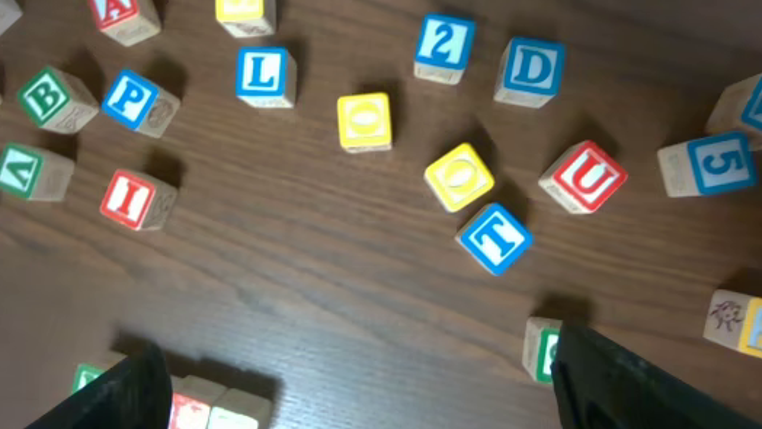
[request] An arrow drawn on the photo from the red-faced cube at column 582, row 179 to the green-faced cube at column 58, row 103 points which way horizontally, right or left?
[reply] Left
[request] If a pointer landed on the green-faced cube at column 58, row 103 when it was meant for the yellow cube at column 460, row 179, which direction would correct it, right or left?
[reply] Right
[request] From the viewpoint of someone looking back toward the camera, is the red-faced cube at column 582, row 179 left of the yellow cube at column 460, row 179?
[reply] Yes
